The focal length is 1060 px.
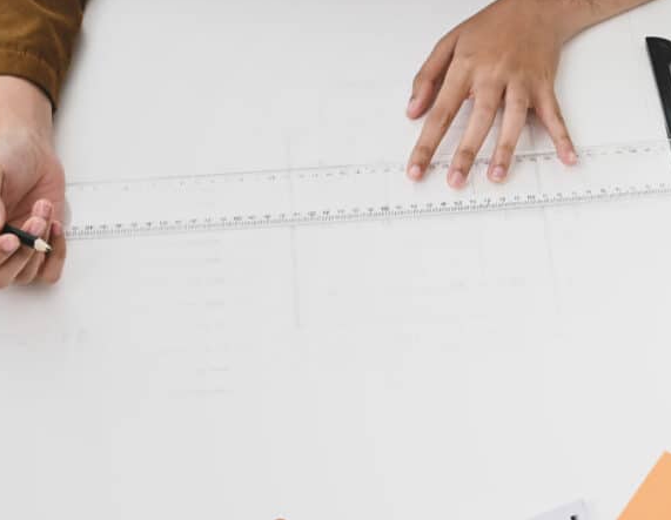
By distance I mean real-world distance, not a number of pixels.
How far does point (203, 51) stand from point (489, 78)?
0.82ft

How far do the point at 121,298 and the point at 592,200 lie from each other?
378 mm

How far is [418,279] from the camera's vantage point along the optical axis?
81 centimetres

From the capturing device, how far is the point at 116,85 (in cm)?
92

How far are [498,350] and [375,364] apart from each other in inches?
3.6

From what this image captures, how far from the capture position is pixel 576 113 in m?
0.90

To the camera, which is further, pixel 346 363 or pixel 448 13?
pixel 448 13

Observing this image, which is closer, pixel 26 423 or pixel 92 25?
pixel 26 423

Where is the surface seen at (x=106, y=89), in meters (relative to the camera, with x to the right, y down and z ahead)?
(-0.20, -0.15, 0.92)

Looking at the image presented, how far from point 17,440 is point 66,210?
0.20 m

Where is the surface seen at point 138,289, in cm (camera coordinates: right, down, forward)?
(-15, 2, 81)

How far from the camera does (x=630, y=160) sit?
864 mm

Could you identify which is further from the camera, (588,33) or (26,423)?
(588,33)

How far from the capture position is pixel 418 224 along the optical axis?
2.76ft

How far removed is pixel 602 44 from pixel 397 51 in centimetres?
18

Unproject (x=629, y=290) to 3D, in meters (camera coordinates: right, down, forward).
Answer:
(0.22, 0.02, 0.80)

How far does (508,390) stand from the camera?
76 centimetres

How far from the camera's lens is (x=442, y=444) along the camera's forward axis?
74 cm

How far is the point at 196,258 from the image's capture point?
83 centimetres

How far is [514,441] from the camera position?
744mm

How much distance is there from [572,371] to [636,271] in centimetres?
10
